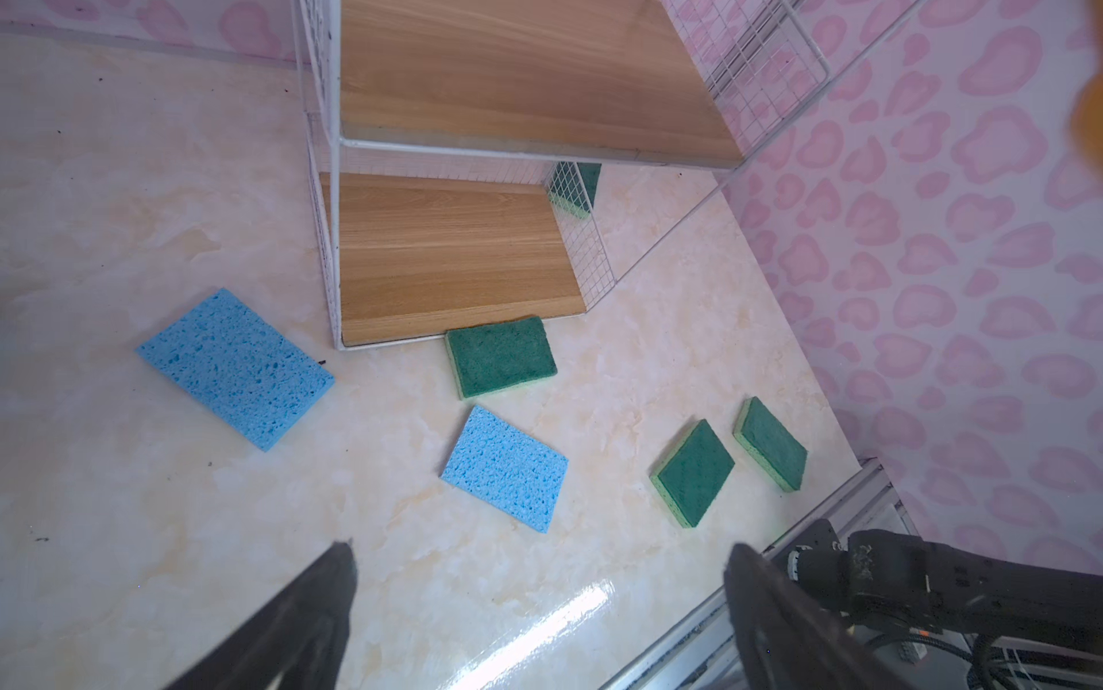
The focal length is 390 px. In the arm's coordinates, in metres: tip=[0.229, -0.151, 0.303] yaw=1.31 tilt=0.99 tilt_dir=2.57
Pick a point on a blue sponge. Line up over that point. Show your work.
Blue sponge: at (224, 355)
Spot straight below the gripper: (397, 548)
Gap right in the picture ≈ -0.159 m
Gap up in the picture ≈ 0.135 m
Picture right, in the arm's axes = (cos(yaw), sin(yaw)) = (cos(1.31), sin(1.31)) = (0.258, 0.966)
Picture up, in the arm's axes = (-sin(yaw), cos(yaw)) = (-0.966, 0.258)
Move = gap right · picture right + gap up · picture up = -0.159 · (0.258, 0.966) + 0.135 · (-0.966, 0.258) = (-0.171, -0.119) m
Target = tip + move = (0.229, -0.151) + (-0.171, -0.119) = (0.058, -0.270) m
Length of the move = √((-0.171)² + (-0.119)²) = 0.208 m
Already lined up (within 0.02 m)? 0.208 ≥ 0.02, so no
